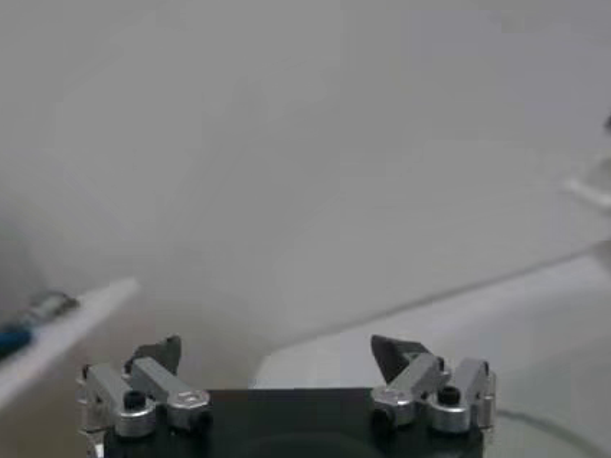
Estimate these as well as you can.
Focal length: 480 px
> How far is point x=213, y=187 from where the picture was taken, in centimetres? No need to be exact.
71 centimetres
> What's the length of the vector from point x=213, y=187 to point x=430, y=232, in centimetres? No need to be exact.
32 centimetres
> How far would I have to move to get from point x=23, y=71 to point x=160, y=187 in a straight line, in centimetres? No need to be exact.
28 centimetres
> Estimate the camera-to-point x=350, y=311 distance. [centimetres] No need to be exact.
74 centimetres
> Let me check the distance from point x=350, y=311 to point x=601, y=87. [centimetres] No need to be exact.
44 centimetres
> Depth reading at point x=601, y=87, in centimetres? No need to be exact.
63 centimetres
